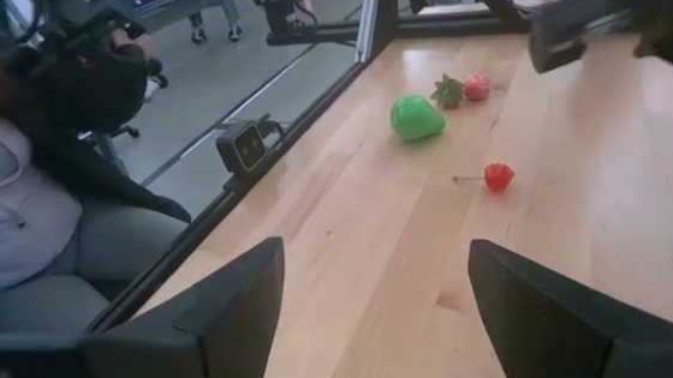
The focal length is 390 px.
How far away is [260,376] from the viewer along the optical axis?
3.19 inches

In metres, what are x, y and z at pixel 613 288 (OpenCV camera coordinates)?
(0.186, 0.067, 0.254)

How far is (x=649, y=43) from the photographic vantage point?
0.22 m

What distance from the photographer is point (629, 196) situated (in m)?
0.31

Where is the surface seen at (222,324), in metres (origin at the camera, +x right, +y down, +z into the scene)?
(-0.018, 0.022, 0.062)

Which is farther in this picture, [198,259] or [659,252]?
[198,259]

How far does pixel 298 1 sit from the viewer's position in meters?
0.84

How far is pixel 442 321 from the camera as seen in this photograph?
0.26 m

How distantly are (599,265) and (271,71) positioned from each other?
3.34 m

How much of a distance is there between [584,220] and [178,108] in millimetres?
3220

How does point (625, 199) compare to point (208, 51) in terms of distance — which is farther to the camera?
point (208, 51)

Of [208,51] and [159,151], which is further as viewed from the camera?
[208,51]

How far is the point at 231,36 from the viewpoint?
442.7 centimetres

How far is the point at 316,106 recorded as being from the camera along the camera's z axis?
0.58 meters

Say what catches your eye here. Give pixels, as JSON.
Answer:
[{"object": "seated person", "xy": [33, 163]}]

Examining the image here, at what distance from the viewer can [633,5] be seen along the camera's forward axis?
210 millimetres

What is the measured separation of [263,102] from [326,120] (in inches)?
94.26

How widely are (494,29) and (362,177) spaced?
0.42m
